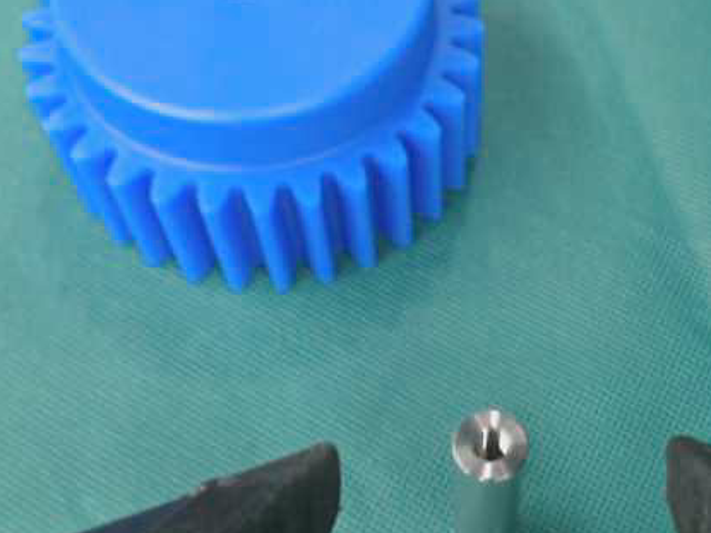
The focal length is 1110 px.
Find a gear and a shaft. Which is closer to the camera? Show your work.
Gear: pixel (249, 115), depth ≈ 19.3 cm
Shaft: pixel (485, 489), depth ≈ 15.7 cm
Comparison: 15.7 < 19.3
Answer: shaft
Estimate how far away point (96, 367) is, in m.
0.210
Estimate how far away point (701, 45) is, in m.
0.248
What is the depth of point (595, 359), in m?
0.213
